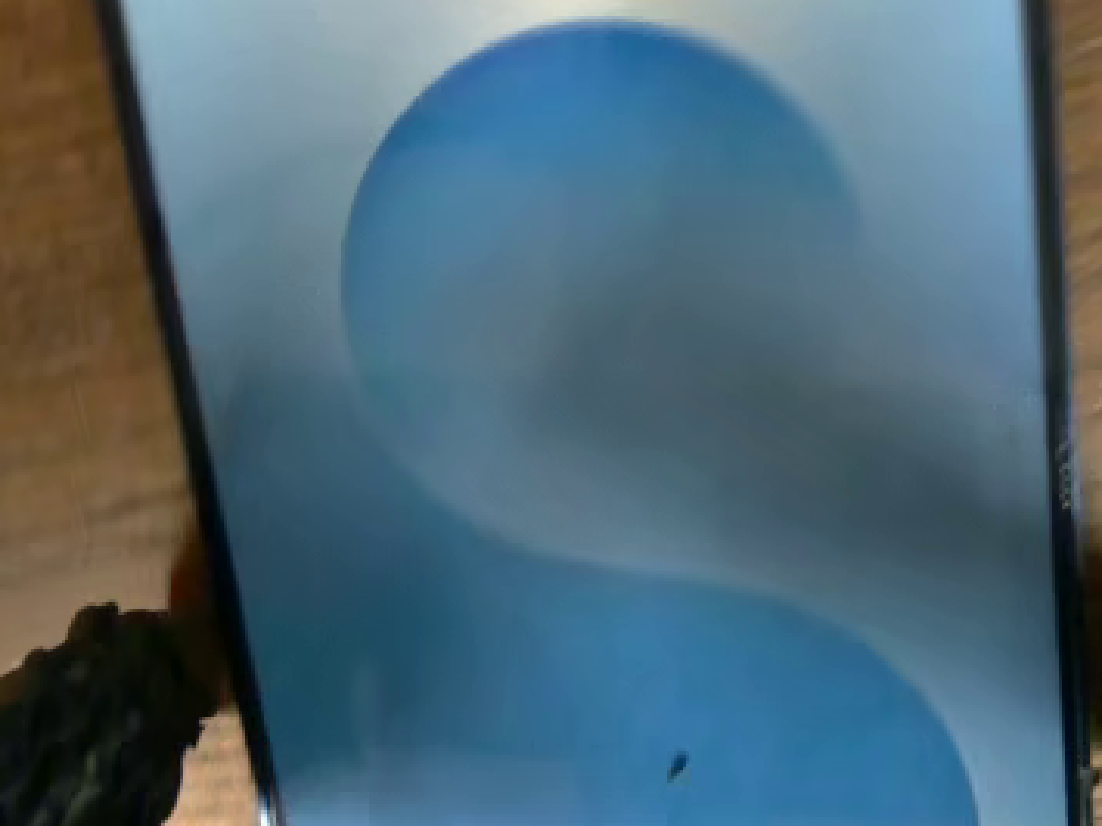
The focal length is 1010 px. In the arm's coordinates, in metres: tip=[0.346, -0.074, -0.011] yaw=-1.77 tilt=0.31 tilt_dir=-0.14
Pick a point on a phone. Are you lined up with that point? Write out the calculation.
Phone: at (575, 13)
Going straight down, the gripper lands at: (660, 651)
Offset right in the picture: about -0.008 m
Offset up in the picture: about 0.060 m
Picture right, in the arm's axes = (cos(yaw), sin(yaw)) = (cos(-1.77), sin(-1.77)) = (-0.198, -0.980)
Picture up, in the arm's axes = (-sin(yaw), cos(yaw)) = (0.980, -0.198)
Move = offset right * picture right + offset up * picture up = -0.008 * (-0.198, -0.980) + 0.060 * (0.980, -0.198) = (0.060, -0.004) m
New position = tip + move = (0.346, -0.074) + (0.060, -0.004) = (0.406, -0.078) m
Length of the move = sqrt(0.060^2 + (-0.004)^2) = 0.060 m
Lined up (within 0.02 m)? 0.060 >= 0.02, so no
